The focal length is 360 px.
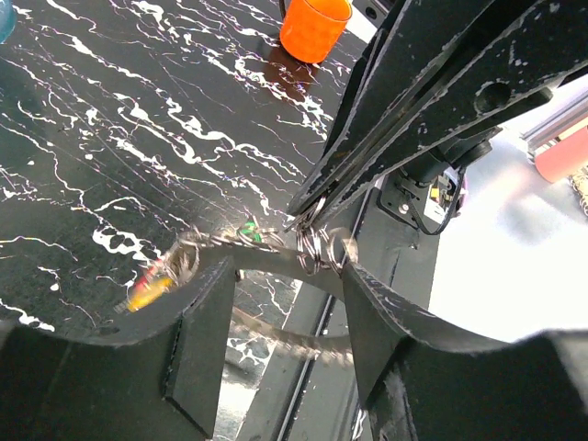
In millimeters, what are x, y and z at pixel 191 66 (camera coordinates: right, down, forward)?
(-137, -207, 469)

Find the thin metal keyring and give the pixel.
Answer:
(318, 250)

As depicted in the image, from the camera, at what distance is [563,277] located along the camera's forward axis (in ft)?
1.927

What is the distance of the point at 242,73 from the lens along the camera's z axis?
19.73 inches

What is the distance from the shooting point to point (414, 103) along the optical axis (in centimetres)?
10.8

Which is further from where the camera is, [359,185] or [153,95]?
[153,95]

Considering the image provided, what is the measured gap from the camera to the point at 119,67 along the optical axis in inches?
16.64

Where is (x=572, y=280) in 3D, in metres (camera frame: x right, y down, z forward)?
(0.466, 0.095, 0.594)

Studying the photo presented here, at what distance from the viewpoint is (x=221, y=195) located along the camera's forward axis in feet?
1.316

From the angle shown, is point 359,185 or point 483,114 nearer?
point 483,114

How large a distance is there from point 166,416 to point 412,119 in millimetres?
101

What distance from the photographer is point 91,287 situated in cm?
30.9

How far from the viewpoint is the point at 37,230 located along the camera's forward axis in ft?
1.022

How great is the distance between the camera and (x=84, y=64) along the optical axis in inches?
15.97

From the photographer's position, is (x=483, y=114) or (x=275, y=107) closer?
(x=483, y=114)

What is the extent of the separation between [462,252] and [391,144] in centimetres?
45.9

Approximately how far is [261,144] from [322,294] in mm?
203

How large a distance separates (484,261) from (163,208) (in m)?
0.451
